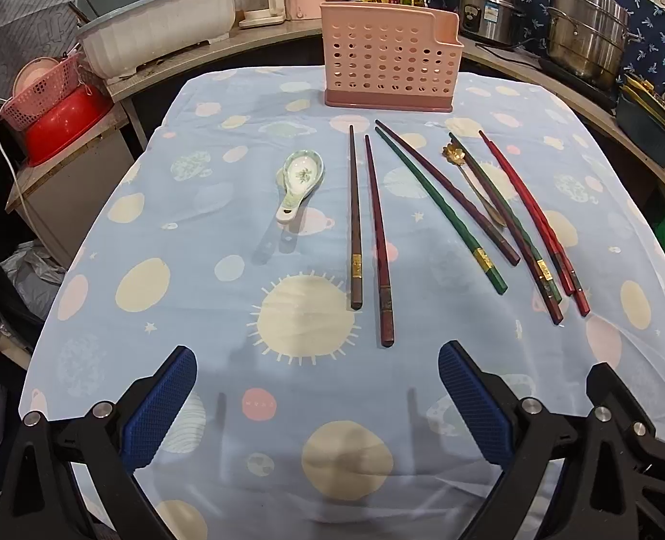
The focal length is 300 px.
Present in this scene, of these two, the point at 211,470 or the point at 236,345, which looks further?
the point at 236,345

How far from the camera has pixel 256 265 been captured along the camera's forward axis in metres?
0.214

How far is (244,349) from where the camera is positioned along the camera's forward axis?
175 millimetres

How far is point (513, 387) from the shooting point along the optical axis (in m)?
0.151

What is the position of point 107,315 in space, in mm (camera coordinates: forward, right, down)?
(186, -179, 39)

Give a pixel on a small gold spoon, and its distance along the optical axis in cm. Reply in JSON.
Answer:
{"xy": [471, 182], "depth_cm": 26.7}

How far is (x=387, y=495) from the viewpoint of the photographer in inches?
4.83

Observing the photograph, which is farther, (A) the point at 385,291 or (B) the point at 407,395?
(A) the point at 385,291

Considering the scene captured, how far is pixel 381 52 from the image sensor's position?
0.288 metres

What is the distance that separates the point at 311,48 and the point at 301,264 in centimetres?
76.3

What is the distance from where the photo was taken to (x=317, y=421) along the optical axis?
5.85 inches

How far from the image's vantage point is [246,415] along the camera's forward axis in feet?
0.489

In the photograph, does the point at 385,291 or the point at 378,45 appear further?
the point at 378,45

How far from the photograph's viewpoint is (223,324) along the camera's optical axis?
18.5 cm

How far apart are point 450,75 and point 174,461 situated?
19.14 inches

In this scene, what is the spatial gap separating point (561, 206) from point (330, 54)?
1.063 ft

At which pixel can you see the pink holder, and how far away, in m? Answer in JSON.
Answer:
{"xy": [389, 59], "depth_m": 0.295}

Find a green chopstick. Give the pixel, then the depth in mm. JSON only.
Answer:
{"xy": [457, 222], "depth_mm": 229}

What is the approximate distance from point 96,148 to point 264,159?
489mm

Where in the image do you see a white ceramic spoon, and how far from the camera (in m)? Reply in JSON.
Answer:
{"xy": [297, 184], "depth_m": 0.264}

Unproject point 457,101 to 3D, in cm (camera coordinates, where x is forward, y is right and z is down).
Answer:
(37.4, 19.6, -25.4)

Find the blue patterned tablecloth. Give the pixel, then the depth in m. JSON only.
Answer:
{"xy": [198, 312], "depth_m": 0.192}
